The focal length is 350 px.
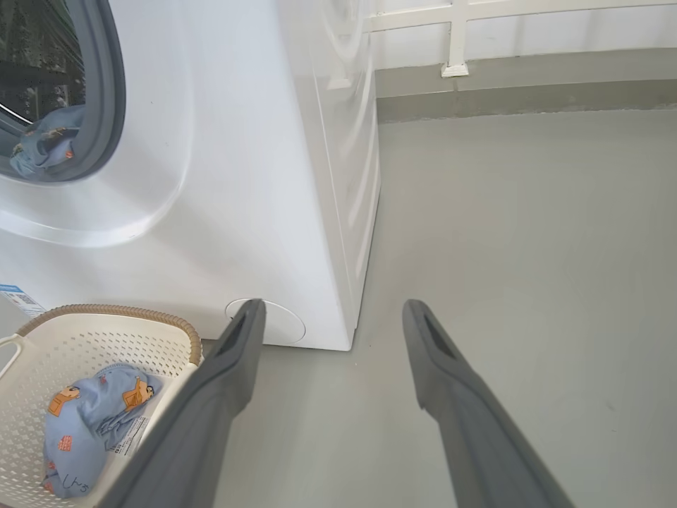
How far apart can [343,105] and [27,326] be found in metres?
0.470

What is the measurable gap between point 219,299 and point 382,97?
2.390ft

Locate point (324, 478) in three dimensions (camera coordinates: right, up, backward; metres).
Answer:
(-0.015, -0.241, -0.373)

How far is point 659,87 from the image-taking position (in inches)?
31.85

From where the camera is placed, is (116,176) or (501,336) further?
(501,336)

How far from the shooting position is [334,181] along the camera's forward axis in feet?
1.073

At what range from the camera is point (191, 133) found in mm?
259

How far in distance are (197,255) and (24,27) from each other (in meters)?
0.479

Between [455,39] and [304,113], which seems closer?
[304,113]

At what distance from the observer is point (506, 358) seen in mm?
444

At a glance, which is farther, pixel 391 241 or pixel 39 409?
pixel 391 241

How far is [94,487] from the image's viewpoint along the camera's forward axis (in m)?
0.379

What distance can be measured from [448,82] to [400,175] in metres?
0.344

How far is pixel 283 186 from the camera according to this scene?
0.277m

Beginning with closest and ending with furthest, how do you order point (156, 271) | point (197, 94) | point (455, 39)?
1. point (197, 94)
2. point (156, 271)
3. point (455, 39)

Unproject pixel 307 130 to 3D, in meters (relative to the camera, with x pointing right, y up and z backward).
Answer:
(-0.023, 0.088, -0.250)

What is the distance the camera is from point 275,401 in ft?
1.451

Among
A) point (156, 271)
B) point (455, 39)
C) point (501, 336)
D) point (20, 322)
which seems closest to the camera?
point (156, 271)

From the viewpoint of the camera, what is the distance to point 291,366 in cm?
47.3

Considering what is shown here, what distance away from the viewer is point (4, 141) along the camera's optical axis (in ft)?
1.149

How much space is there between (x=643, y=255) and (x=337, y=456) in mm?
524

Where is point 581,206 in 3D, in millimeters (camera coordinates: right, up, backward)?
(422, 83, -622)

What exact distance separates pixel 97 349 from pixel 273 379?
256mm
